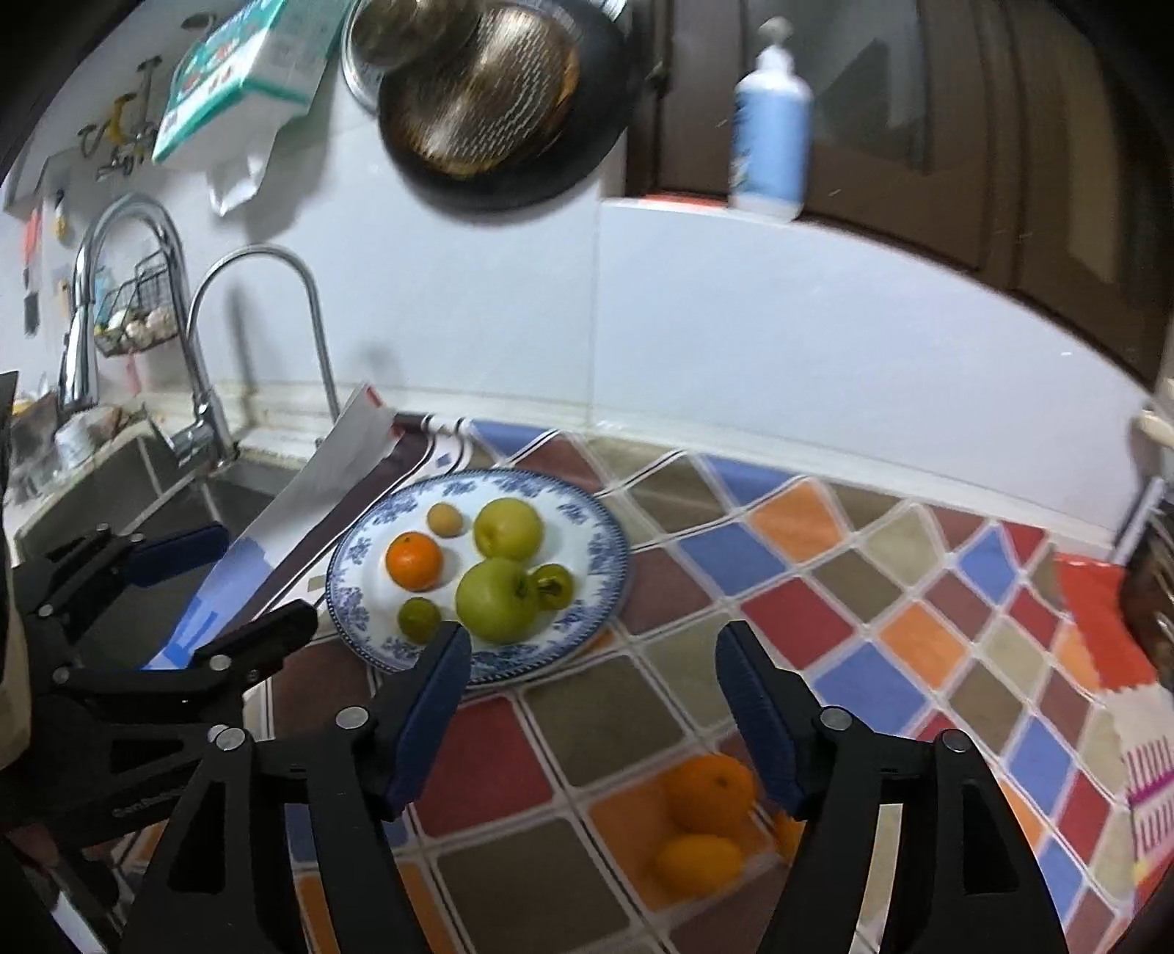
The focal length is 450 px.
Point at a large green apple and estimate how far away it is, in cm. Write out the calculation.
Position in the image: (495, 594)
Edge pixels: (460, 580), (534, 617)
Apparent size = √((534 - 460)² + (617 - 580)²) = 83 px
True size ≈ 4.8 cm
Distance from the camera = focal length · true size / apparent size = 450 · 4.8 / 83 = 26.0 cm
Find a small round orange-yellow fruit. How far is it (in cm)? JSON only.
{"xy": [695, 866], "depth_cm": 14.0}
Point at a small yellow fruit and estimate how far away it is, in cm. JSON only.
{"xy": [446, 521], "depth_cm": 33.4}
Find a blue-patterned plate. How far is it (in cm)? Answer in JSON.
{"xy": [585, 538], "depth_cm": 33.9}
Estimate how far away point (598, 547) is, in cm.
32.8
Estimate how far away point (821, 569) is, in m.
0.331
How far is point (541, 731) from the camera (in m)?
0.220
